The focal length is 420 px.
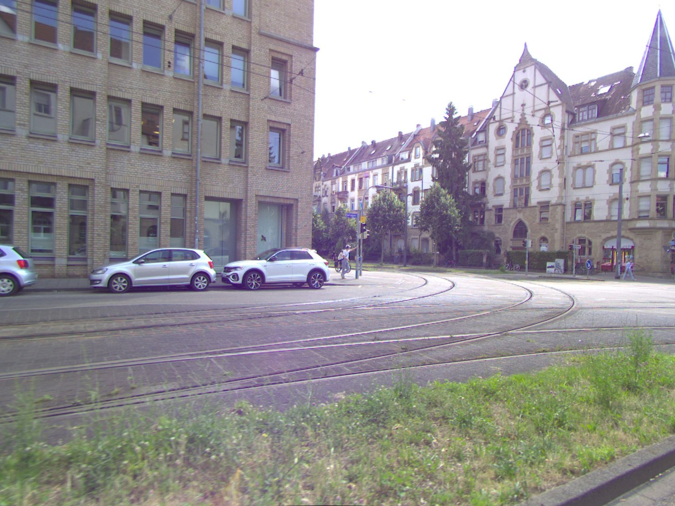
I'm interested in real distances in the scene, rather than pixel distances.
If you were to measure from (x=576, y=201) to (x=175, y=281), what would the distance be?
4846cm

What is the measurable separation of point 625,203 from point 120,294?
152ft

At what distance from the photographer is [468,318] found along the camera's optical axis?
30.4 feet

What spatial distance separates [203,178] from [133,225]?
11.6ft

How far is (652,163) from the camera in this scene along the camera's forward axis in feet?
147

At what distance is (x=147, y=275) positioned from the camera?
13.2m

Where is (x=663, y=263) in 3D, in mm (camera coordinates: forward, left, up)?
(41057, -31669, -1030)

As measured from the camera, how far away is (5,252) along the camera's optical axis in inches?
446

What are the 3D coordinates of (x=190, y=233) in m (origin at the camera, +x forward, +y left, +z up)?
(18.09, 6.44, 0.80)

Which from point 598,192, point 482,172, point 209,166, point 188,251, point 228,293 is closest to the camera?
point 228,293

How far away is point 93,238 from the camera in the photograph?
16.2m

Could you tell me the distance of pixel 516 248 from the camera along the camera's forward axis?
4548 centimetres

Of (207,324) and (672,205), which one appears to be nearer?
(207,324)

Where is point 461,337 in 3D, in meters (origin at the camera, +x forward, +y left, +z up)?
(7.29, -2.17, -1.42)

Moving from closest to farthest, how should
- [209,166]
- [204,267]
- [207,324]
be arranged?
1. [207,324]
2. [204,267]
3. [209,166]

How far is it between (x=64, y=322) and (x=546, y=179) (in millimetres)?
50363

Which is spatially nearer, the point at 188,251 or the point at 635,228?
the point at 188,251

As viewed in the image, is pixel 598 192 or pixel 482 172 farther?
pixel 482 172

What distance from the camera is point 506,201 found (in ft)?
169

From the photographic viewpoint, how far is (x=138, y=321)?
7.75 meters

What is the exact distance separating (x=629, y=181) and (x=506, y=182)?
13082 millimetres

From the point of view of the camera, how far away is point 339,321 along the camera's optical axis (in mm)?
8411

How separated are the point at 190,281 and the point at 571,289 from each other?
15488 millimetres
